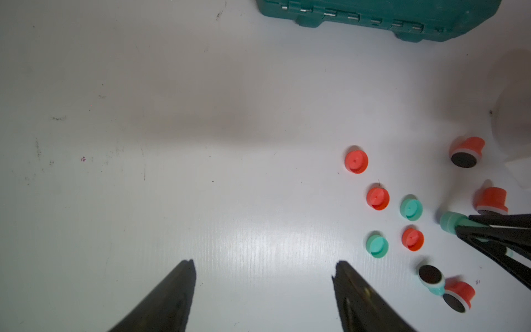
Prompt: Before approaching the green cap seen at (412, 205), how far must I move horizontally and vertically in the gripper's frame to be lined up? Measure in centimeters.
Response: right 19.2cm, down 6.5cm

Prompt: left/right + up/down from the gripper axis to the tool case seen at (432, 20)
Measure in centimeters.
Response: right 16.9cm, up 12.6cm

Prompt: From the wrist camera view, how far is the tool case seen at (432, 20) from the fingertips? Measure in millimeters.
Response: about 268mm

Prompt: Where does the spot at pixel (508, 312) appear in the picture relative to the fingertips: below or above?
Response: below

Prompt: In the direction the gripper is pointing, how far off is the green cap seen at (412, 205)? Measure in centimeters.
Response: about 13.1cm

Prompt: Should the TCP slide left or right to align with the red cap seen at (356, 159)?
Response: right

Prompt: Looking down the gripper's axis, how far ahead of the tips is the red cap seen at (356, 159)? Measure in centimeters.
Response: about 14.1cm

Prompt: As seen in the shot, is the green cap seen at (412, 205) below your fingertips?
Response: no

